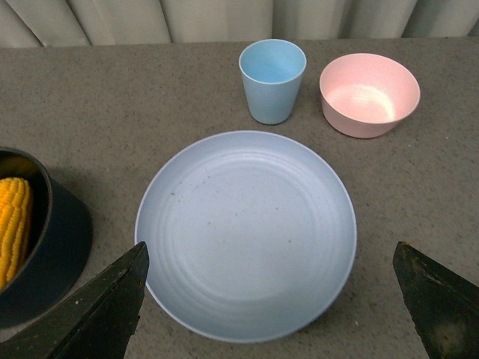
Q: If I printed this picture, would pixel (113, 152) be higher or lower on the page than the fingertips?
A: higher
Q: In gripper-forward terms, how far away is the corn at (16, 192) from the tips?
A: 19.7 cm
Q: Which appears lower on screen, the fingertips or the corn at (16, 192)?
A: the fingertips
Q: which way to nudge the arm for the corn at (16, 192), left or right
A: left
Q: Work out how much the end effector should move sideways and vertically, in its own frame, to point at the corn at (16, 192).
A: left 25.3 cm, down 10.1 cm
